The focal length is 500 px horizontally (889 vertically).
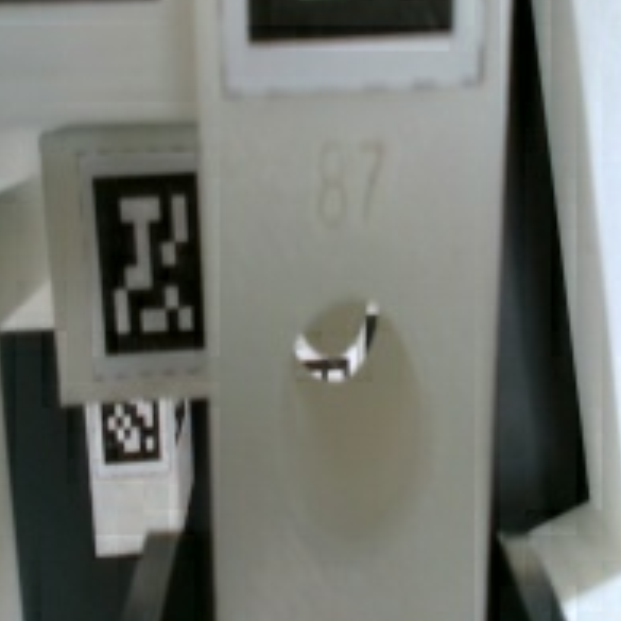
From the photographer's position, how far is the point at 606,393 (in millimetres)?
181

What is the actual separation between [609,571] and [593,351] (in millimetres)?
47

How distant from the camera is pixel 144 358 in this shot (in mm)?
104

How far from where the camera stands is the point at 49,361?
205 mm

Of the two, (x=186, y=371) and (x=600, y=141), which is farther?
(x=600, y=141)

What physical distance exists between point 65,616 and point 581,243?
22.7 cm

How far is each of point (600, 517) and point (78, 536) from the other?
21.6cm

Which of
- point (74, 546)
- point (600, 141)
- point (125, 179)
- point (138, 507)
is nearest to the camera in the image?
point (125, 179)

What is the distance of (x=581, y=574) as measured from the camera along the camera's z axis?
0.193 metres

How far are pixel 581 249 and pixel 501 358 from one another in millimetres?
37

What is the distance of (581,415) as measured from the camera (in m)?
0.204

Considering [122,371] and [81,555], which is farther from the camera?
[81,555]

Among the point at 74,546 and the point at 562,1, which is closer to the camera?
the point at 562,1

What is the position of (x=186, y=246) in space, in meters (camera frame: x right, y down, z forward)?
(-0.025, -0.007, 0.102)

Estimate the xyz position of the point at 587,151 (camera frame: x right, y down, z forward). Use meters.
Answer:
(0.090, -0.029, 0.166)

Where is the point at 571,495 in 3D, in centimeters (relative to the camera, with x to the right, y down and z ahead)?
(10.7, 4.3, 21.0)

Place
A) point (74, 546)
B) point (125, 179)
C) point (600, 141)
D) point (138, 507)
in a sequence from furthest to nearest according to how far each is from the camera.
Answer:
point (74, 546)
point (138, 507)
point (600, 141)
point (125, 179)

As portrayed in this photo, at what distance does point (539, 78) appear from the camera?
7.37 inches

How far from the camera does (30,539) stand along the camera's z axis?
21.6 cm

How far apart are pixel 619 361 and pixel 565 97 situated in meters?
0.054

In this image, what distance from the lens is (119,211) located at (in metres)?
0.100

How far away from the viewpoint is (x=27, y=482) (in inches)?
8.36

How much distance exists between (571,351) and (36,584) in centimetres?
23.1
